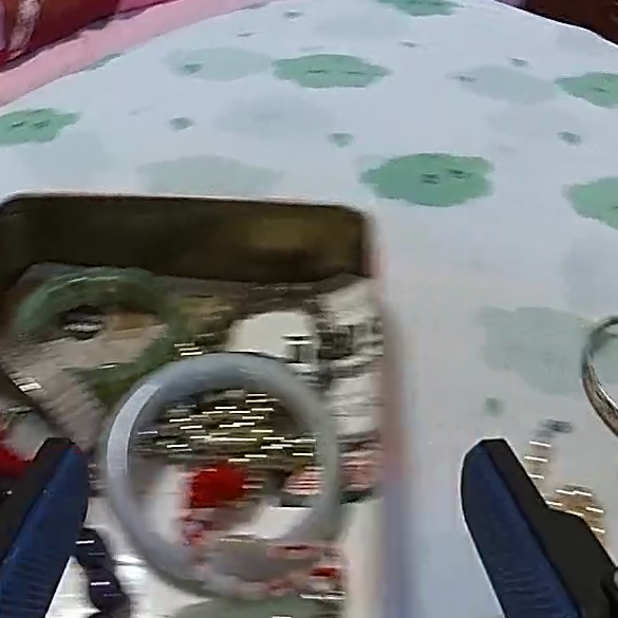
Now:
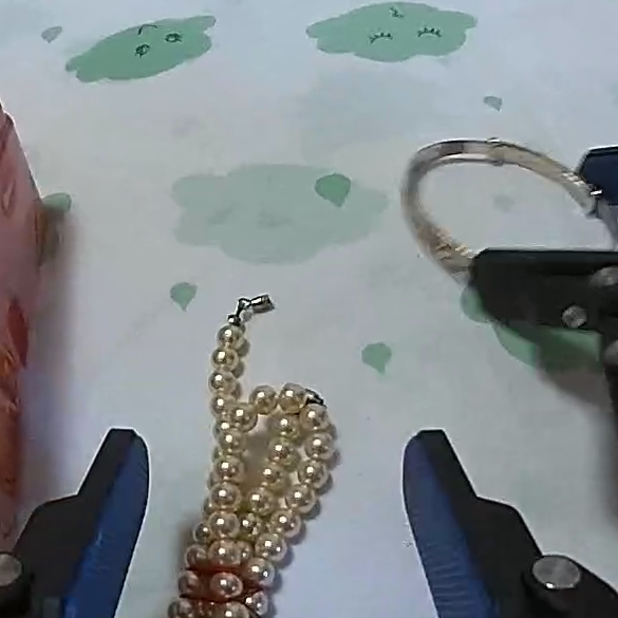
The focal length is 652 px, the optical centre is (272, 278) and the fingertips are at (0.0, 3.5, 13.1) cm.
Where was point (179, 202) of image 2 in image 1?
[481, 329]
